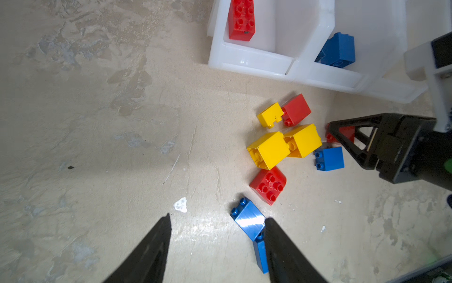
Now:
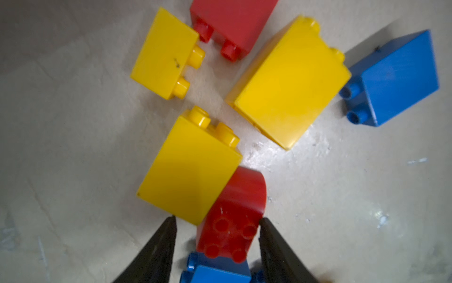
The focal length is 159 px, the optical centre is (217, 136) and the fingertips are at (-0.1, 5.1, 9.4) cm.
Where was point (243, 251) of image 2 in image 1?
[275, 196]
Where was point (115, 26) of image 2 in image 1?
[256, 97]
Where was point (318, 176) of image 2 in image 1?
[301, 188]
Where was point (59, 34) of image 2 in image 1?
[239, 89]
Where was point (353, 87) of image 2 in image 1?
[320, 153]
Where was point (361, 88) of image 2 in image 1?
[322, 155]
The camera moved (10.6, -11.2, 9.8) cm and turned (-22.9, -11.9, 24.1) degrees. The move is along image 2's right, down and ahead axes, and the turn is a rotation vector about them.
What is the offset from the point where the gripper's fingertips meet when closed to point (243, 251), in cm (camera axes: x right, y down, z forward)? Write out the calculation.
Match in image 1: (275, 196)
Lens distortion: small
With the camera's turn undone = (275, 196) rotated by (22.9, 11.9, -24.1) degrees = (321, 96)
Disparity in y = 96 - 251 = -155 px
Pixels from centre = 96 - 136 = -40 px
Depth = (focal length * move down - pixels from centre * move ahead) / disparity = (159 * (-11.2) - (-40) * 9.8) / (-155) = (-1780.8 - (-392)) / (-155) = -1388.8 / (-155) = 9.0 cm
Right of the camera ~ 1.5 cm
Down from the camera ~ 6.1 cm
Offset = (right, down, depth) - fingertips = (1.5, 6.1, 9.0) - (-0.1, 5.1, 9.4) = (1.6, 1.0, -0.4) cm
Would closing now pinch that exact spot? yes
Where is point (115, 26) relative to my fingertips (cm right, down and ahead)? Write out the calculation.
Match in image 1: (256, 97)
Lens distortion: small
With the camera's turn undone = (256, 97) rotated by (22.9, 11.9, -24.1) degrees = (265, -14)
Disparity in x = 265 - 115 = 150 px
Pixels from centre = 265 - 217 = 48 px
Depth = (focal length * move right - pixels from centre * move ahead) / disparity = (159 * 10.6 - 48 * 9.8) / 150 = (1685.4 - 470.4) / 150 = 1215 / 150 = 8.1 cm
Right of the camera ~ -5.2 cm
Down from the camera ~ -5.3 cm
Offset = (right, down, depth) - fingertips = (-5.2, -5.3, 8.1) - (-0.1, 5.1, 9.4) = (-5.1, -10.4, -1.3) cm
Would closing now pinch that exact spot? no
